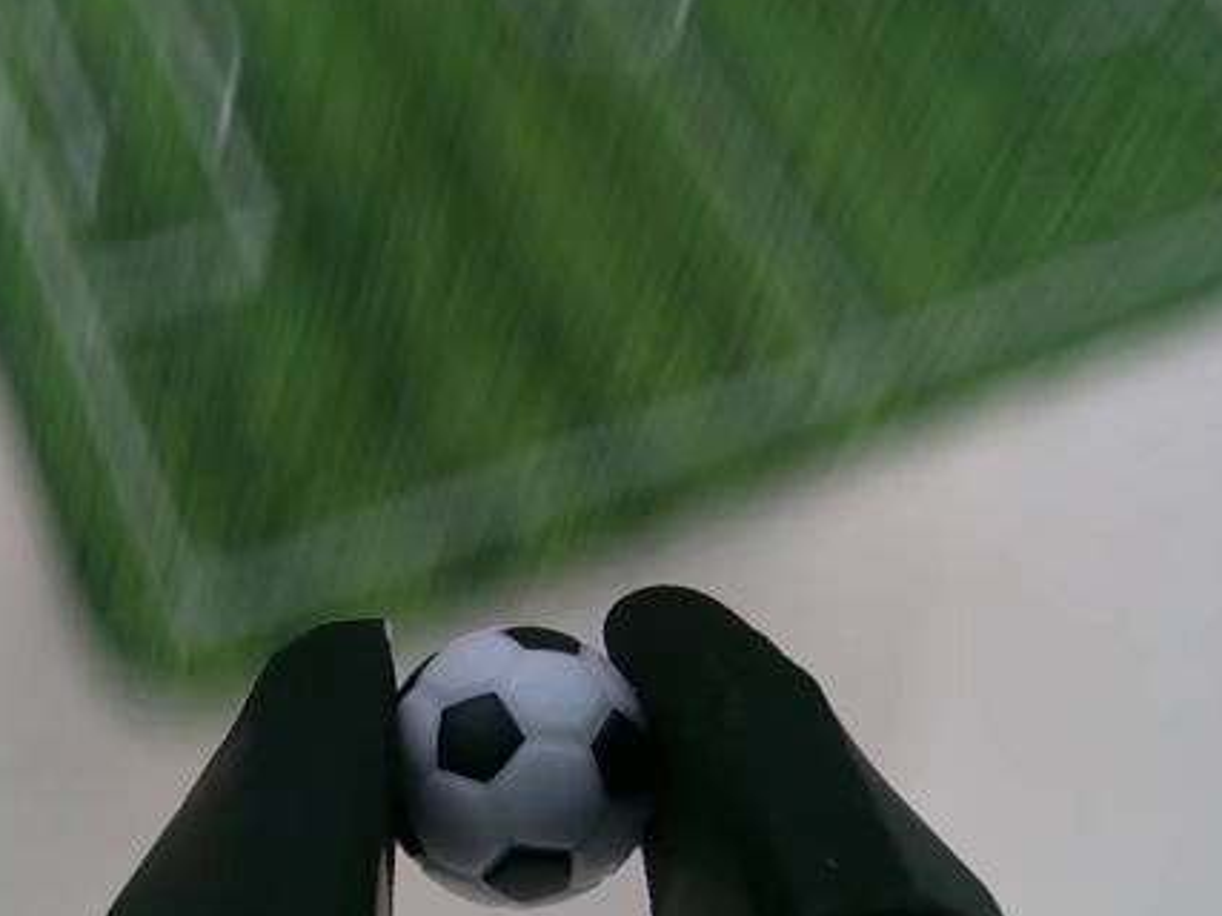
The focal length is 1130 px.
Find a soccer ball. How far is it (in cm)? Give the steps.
Pixel: (519, 759)
Edge pixels: (513, 630), (530, 907)
Span in the image = sqrt((530 - 513)^2 + (907 - 630)^2) = 278 px
True span: about 2.1 cm
Distance = focal length * true span / span in the image = 1130 * 2.1 / 278 = 8.5 cm
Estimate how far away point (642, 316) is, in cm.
16.7
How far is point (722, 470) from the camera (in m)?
0.159
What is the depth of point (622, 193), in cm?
17.5
